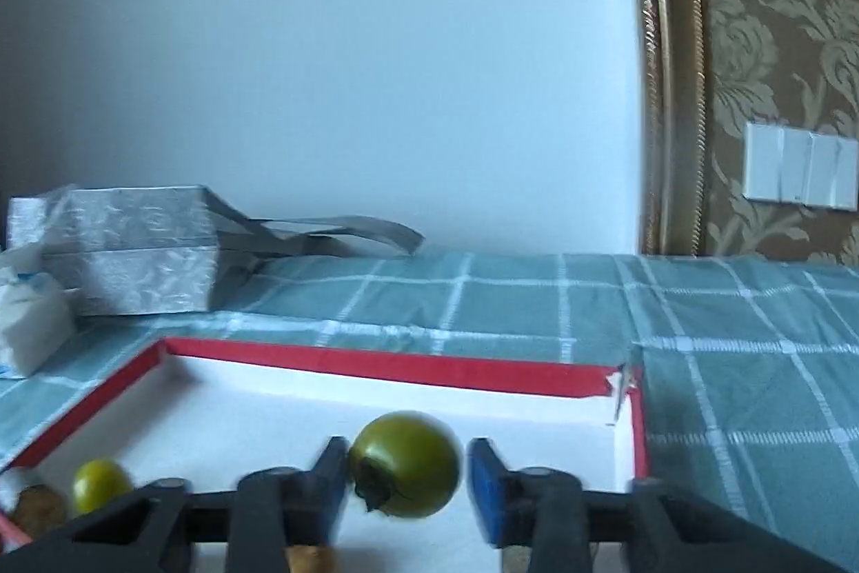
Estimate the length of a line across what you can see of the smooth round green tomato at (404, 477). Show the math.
Physical size ≈ 2.8 cm
Edges: (404, 411), (404, 518)
Size in the image = 518 - 411 = 107 px
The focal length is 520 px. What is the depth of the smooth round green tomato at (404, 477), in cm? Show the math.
Distance = focal length · physical size / size in the image = 520 · 2.8 / 107 = 13.6 cm
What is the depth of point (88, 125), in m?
0.727
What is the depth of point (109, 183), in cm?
77.0
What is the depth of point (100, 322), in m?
0.461
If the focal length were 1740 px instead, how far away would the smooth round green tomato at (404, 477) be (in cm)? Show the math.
Distance = focal length · physical size / size in the image = 1740 · 2.8 / 107 = 45.5 cm
